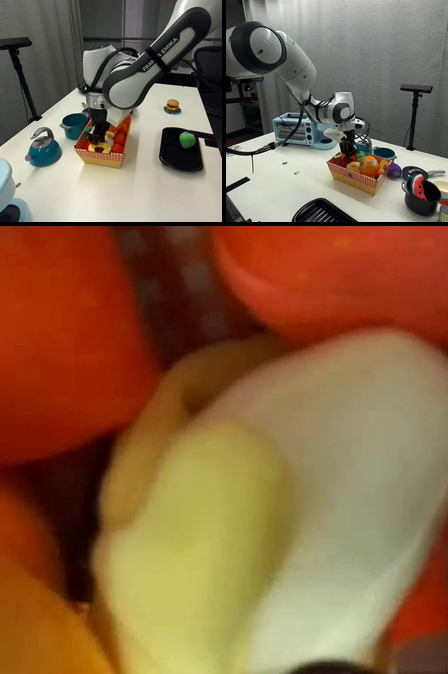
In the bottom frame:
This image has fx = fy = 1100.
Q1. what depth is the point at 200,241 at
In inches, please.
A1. Approximately 8.8 inches

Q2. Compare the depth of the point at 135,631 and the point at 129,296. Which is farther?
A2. The point at 129,296

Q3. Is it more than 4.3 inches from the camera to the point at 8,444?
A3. Yes

